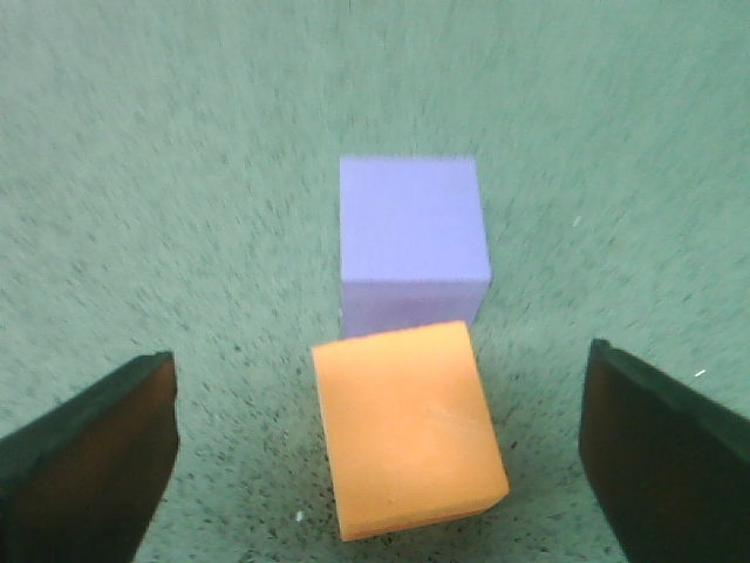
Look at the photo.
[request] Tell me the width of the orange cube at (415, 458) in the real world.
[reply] About 0.057 m.
